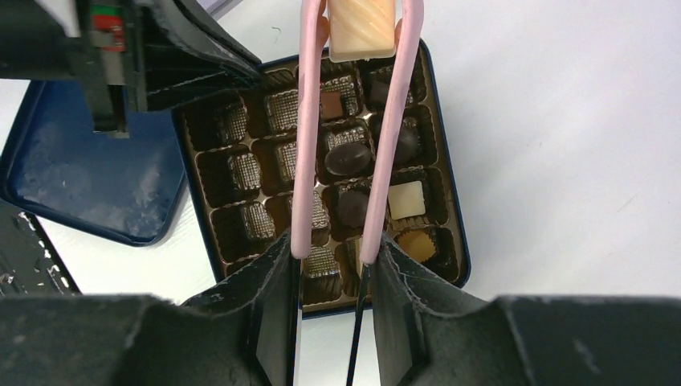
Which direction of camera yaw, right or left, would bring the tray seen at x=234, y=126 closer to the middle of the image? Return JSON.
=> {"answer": "left"}
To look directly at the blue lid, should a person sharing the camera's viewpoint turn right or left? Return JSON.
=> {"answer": "left"}
